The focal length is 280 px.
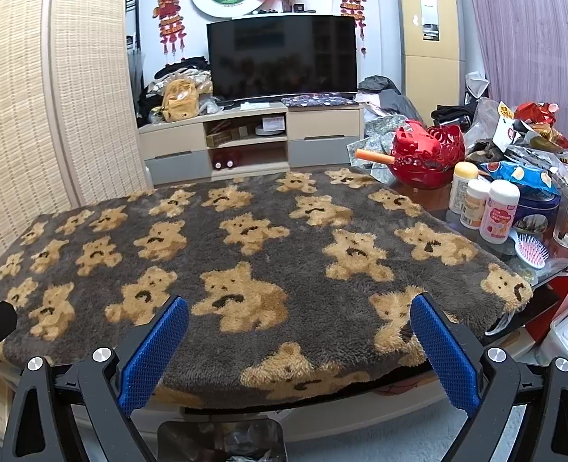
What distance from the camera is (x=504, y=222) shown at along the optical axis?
0.356 m

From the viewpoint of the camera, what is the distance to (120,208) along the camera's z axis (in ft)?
2.036

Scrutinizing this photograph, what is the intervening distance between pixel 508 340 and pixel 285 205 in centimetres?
70.1

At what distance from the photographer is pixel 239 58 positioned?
5.492 feet

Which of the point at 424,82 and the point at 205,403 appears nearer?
the point at 205,403

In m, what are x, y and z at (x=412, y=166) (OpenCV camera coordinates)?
(0.286, -0.143, 0.555)

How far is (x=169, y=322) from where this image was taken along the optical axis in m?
0.093

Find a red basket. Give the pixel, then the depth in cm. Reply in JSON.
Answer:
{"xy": [427, 155], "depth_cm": 53.1}

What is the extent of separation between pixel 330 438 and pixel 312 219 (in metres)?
0.482

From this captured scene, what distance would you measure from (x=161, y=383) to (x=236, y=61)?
199.5cm

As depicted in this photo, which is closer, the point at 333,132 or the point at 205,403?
the point at 205,403

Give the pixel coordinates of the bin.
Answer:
[177, 446]

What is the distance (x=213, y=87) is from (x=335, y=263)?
6.027 feet

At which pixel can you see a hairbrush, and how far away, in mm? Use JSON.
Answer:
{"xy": [530, 249], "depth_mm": 338}

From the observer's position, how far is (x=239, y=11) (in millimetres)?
1591

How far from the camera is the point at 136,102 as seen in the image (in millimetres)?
1716

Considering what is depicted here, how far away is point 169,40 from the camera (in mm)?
1654

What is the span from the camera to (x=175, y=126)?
153.9cm

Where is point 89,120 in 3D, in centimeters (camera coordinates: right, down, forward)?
(-75.7, -41.2, 80.1)

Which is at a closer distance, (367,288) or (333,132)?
(367,288)
